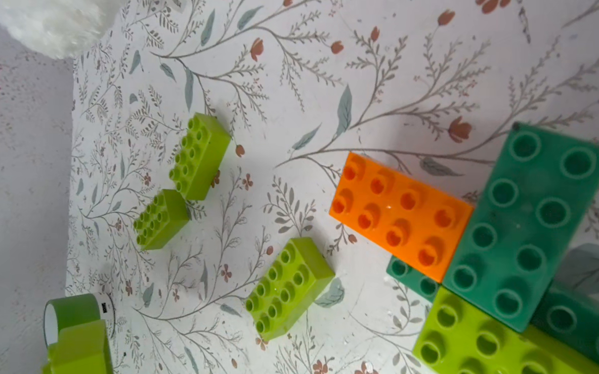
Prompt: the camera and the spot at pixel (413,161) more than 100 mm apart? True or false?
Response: true

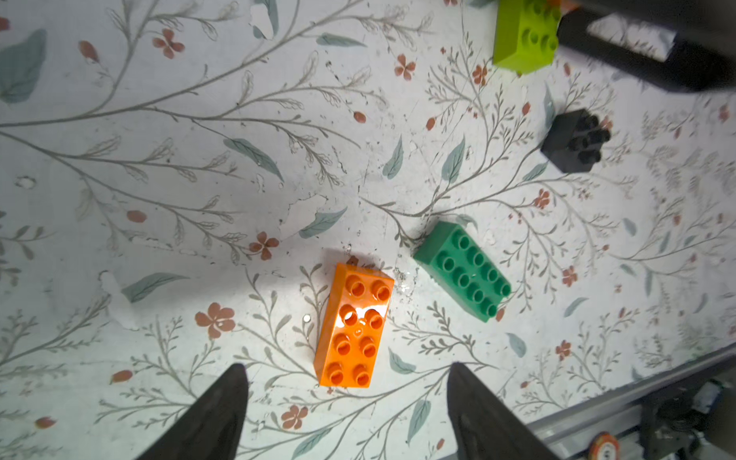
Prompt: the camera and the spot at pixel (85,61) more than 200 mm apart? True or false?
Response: false

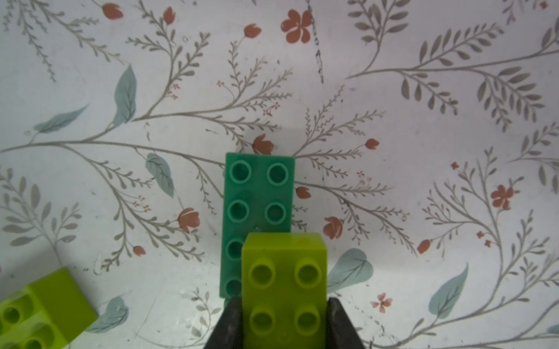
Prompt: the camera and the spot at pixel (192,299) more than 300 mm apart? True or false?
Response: false

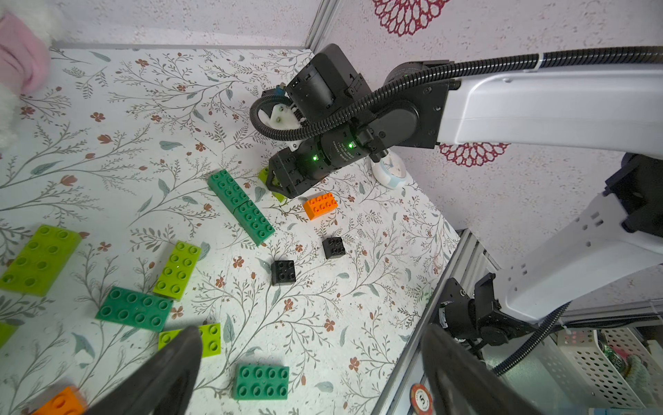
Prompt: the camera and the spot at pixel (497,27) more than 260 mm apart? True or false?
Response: true

